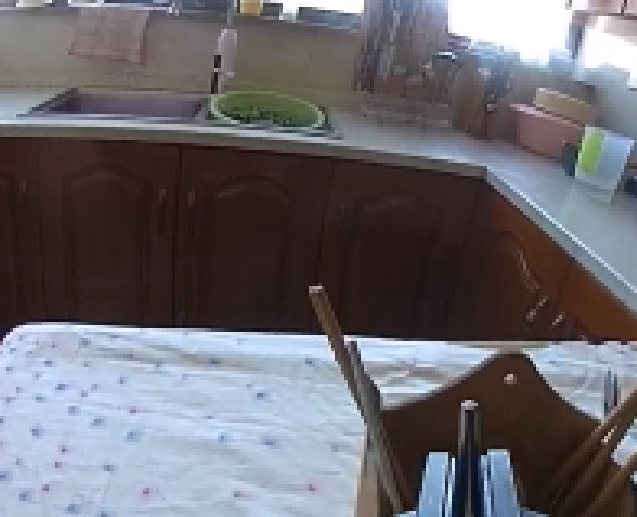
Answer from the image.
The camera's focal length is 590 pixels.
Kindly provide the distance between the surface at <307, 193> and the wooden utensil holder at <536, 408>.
Around 1.09 m.
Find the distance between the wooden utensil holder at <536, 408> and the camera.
Estimated at 0.30 m.
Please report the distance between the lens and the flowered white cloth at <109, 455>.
The depth is 0.43 m.
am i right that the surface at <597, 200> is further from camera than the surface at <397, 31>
no
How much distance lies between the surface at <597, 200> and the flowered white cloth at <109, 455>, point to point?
1.17 m
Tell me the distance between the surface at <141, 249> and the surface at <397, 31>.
Around 0.88 m.
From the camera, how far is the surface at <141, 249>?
Looks like 1.36 m.
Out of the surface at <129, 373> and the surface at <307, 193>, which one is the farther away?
It's the surface at <307, 193>.
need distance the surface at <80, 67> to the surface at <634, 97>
Estimated: 1.71 m.
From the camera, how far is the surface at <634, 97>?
Approximately 1.58 m.
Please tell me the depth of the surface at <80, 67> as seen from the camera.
1.66 m.
